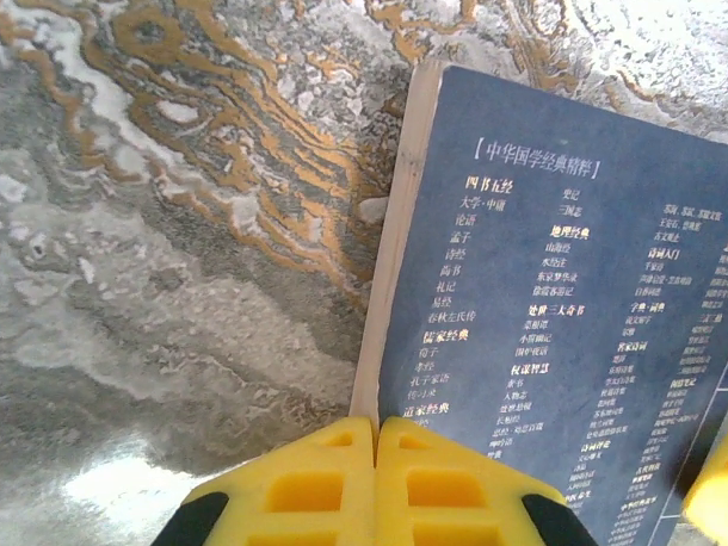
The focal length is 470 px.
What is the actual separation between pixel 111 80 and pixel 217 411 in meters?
0.06

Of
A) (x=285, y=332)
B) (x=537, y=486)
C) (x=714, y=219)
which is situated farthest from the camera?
(x=714, y=219)

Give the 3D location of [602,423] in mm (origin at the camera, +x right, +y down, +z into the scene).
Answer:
(63, 40, 123)

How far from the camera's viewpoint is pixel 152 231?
7.1 centimetres

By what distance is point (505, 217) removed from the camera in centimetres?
9.0

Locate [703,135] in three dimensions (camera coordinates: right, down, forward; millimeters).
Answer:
(84, -34, 113)

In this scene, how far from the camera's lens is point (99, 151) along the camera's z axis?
65 millimetres

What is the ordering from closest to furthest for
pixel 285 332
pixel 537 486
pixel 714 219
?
1. pixel 537 486
2. pixel 285 332
3. pixel 714 219

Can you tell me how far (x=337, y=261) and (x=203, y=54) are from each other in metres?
0.04

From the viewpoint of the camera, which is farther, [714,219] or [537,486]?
[714,219]

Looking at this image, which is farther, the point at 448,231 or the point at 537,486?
the point at 448,231

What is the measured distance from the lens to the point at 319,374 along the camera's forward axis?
9.1 centimetres

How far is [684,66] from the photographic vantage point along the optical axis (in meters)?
0.10

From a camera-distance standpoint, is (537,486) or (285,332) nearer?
(537,486)

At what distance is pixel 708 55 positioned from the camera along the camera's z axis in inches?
4.15

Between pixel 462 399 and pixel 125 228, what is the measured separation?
2.86 inches

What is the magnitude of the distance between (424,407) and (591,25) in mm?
83

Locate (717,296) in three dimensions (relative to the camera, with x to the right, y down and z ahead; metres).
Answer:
(0.095, 0.006, 0.124)

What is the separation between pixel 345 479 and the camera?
68mm

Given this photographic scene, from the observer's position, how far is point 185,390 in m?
0.08

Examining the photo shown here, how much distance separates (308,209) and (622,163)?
66 millimetres

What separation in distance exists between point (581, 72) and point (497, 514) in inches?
3.28

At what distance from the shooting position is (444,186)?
83mm
